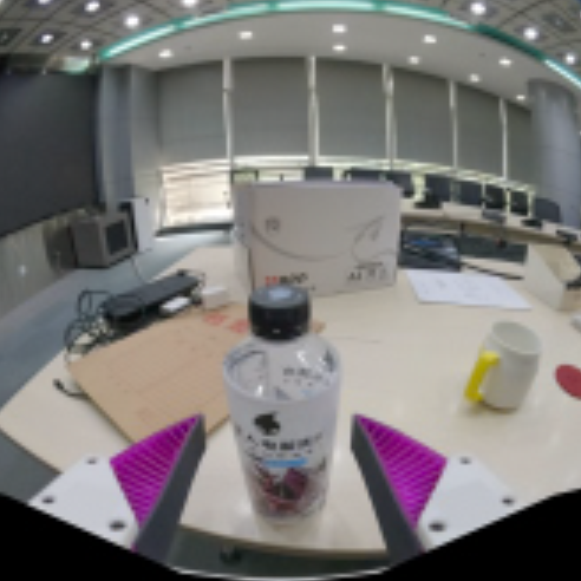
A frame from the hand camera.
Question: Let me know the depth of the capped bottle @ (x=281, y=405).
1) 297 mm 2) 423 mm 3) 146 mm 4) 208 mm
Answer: 3

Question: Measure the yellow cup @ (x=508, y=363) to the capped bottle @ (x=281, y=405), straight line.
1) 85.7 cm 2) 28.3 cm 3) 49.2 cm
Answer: 2

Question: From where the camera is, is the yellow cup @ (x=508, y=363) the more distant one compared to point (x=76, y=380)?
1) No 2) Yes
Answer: 1

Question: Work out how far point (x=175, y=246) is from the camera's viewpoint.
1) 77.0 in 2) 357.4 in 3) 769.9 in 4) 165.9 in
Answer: 4

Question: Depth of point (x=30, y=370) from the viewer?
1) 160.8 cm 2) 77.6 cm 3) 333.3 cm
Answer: 1

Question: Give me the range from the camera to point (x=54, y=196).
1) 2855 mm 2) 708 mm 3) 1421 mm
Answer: 1

